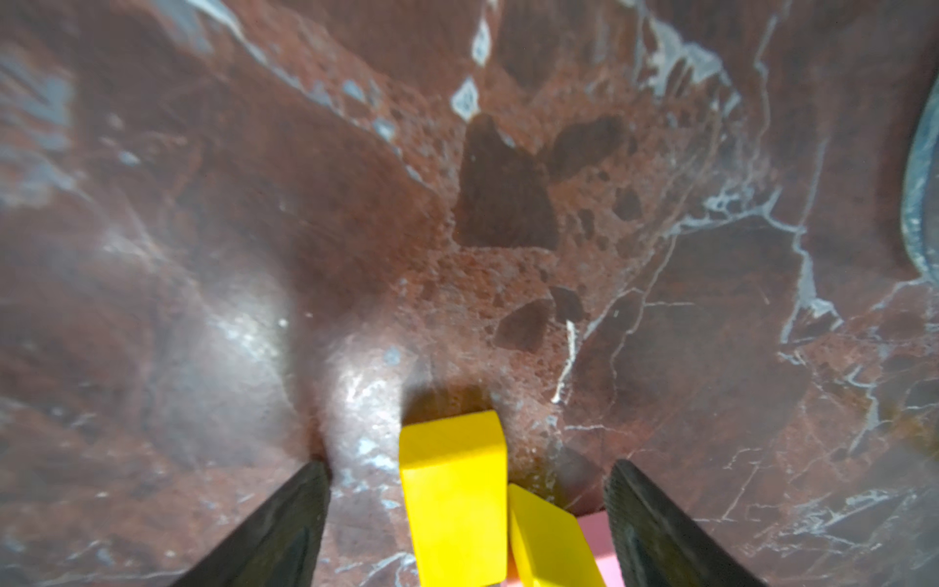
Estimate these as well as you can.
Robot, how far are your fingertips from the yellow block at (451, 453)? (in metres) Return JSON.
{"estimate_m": 0.015}
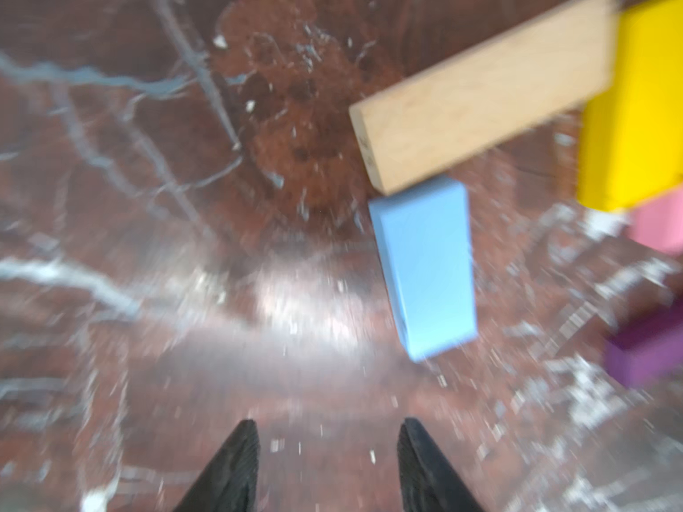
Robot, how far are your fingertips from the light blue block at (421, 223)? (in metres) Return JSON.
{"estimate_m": 0.070}
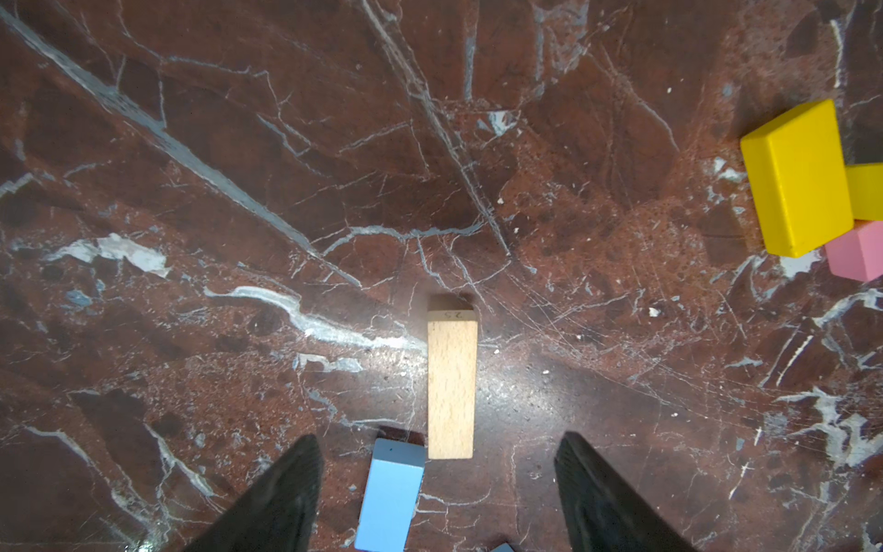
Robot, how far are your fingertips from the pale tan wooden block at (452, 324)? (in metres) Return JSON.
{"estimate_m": 0.061}
